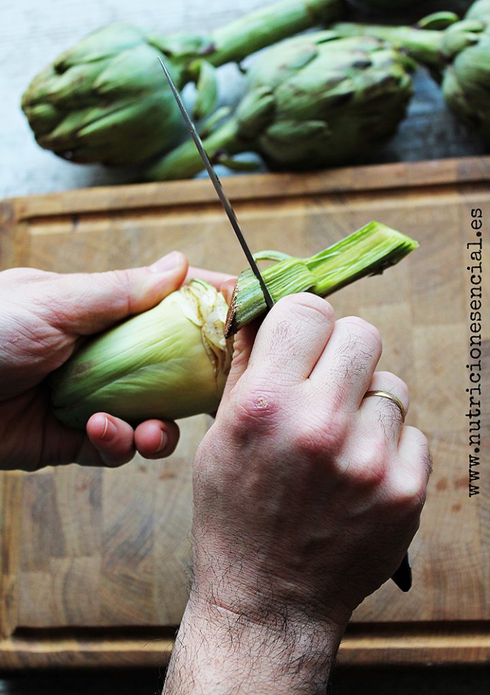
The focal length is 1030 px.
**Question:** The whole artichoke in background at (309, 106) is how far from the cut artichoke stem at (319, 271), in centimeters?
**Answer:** About 13.0 centimeters.

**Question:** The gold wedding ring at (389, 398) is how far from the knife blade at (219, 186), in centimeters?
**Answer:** About 11.7 centimeters.

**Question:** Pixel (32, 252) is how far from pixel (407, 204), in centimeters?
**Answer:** About 22.8 centimeters.

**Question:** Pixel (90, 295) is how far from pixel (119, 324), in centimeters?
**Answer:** About 2.3 centimeters.

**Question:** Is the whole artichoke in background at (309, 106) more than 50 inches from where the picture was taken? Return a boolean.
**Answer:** False

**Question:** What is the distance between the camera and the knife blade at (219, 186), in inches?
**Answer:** I'd say 17.7 inches.

